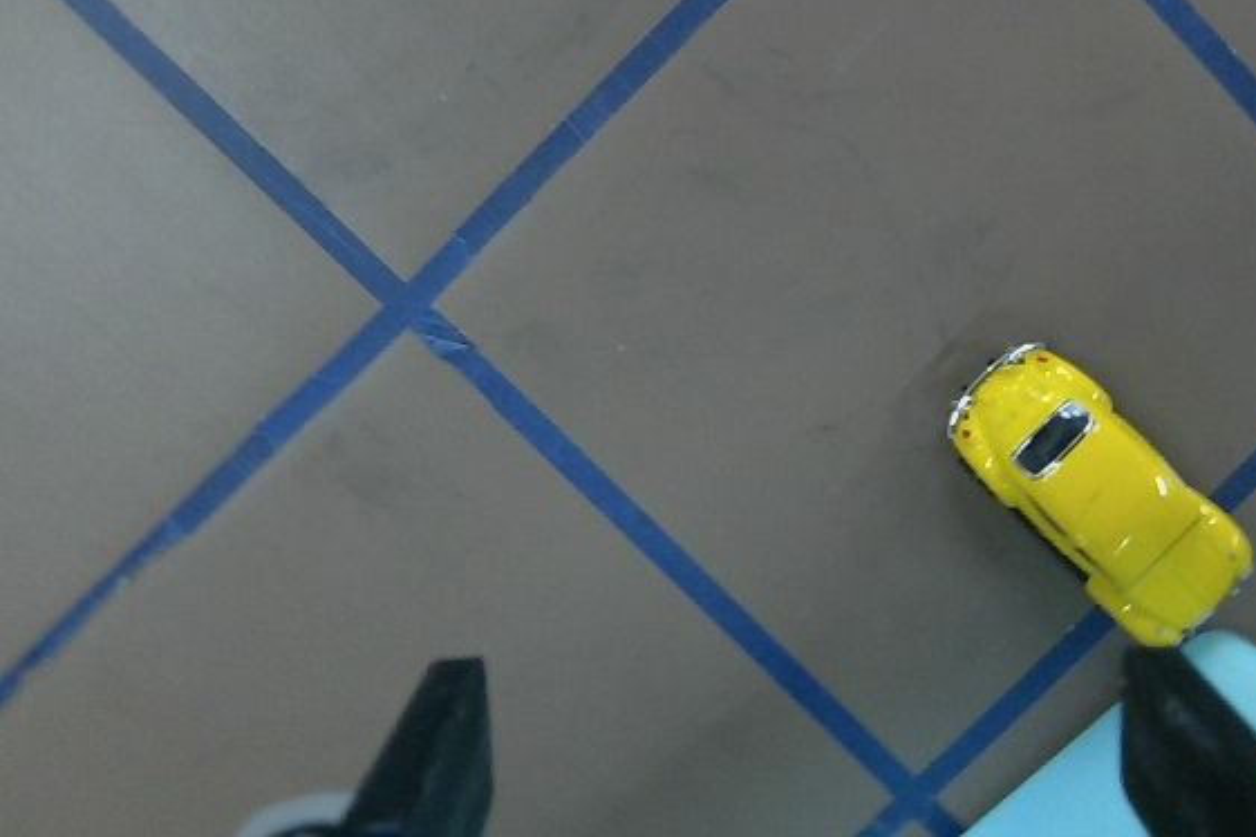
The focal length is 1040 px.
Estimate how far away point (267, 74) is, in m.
0.321
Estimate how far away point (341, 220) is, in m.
0.326
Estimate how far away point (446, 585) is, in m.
0.339
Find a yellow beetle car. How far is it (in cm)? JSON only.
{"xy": [1160, 556], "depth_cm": 31.4}
